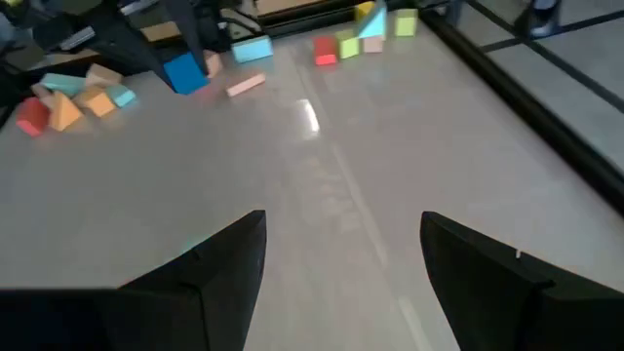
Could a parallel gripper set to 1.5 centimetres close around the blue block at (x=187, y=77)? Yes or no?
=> no
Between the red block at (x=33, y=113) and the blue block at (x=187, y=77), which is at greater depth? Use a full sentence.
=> Between the blue block at (x=187, y=77) and the red block at (x=33, y=113), the one that lies farther from the camera is the red block.
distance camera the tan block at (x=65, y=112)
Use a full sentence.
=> From where the picture was taken, the tan block at (x=65, y=112) is about 47.5 centimetres away.
